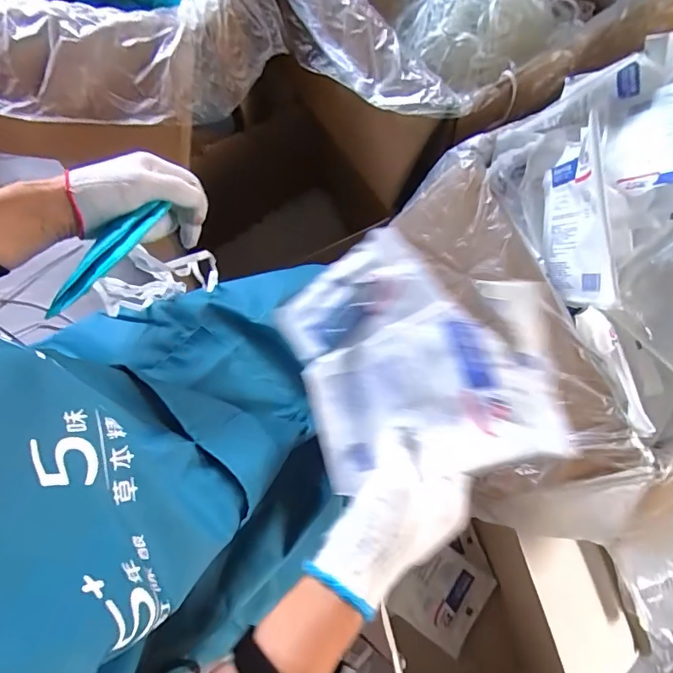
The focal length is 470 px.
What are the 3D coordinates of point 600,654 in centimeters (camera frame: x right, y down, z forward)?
(34.9, 42.2, 62.0)

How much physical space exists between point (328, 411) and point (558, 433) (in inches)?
6.91

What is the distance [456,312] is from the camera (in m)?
0.368

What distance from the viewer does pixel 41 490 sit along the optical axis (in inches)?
10.40

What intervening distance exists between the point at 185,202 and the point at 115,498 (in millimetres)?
259

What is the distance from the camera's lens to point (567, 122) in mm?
580

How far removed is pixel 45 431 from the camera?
28.7 centimetres

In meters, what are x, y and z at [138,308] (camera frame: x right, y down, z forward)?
(-0.219, -0.031, 0.520)

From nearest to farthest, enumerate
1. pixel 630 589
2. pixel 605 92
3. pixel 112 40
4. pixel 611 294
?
1. pixel 611 294
2. pixel 605 92
3. pixel 112 40
4. pixel 630 589

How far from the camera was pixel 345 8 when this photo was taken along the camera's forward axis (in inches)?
25.48

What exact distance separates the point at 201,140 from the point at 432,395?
2.074 ft

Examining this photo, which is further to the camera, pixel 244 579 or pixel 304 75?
pixel 304 75

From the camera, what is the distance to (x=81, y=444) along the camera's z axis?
305 mm

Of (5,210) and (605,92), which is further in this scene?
(605,92)

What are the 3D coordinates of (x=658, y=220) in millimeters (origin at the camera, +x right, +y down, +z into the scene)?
(335, -121, 487)

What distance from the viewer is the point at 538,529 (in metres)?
0.550

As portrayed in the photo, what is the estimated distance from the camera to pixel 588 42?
2.084 feet

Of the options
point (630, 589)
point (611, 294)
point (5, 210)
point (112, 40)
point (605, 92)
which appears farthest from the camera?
point (630, 589)

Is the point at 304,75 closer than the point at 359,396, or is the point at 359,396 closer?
the point at 359,396

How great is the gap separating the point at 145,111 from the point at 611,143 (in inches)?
22.88

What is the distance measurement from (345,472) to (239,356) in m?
0.205

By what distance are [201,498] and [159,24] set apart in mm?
601

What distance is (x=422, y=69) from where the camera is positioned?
0.609m
